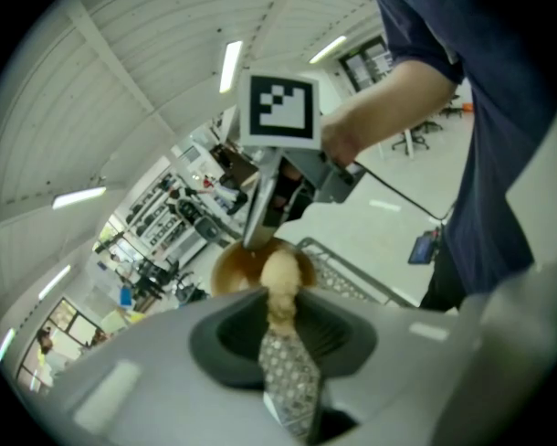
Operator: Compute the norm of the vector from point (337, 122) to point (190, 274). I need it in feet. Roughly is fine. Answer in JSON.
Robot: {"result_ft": 11}
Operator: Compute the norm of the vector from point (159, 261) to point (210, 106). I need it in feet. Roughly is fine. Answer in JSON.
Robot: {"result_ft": 12}
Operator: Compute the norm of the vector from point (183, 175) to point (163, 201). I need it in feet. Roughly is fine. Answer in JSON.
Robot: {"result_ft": 3}
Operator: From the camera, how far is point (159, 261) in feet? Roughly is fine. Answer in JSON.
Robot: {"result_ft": 8}
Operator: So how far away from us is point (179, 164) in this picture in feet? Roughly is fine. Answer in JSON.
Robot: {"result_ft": 9}
